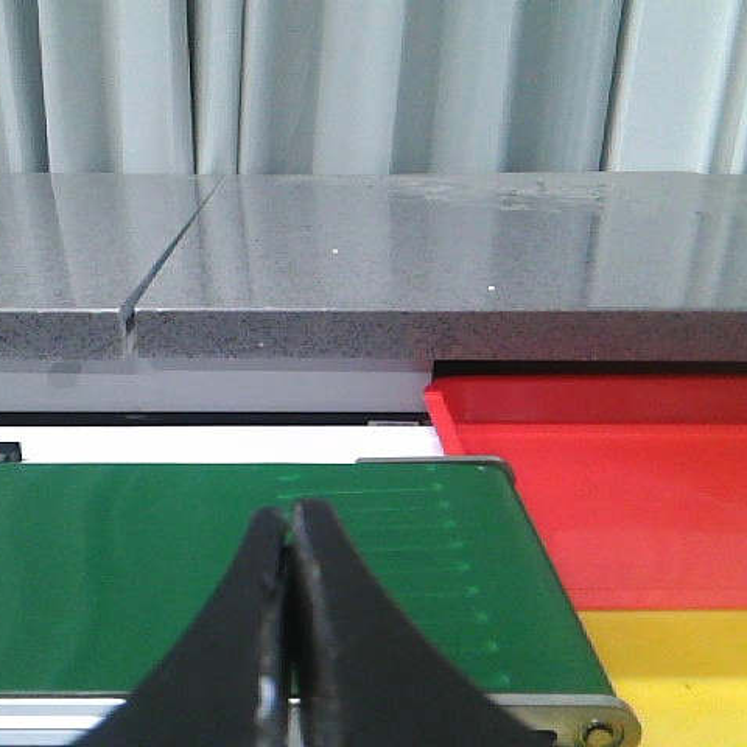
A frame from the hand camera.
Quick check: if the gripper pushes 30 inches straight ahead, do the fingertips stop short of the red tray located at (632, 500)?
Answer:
no
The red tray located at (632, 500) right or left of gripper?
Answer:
right
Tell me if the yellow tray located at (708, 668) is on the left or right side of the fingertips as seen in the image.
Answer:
right
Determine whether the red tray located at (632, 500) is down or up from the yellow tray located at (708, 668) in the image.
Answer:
up
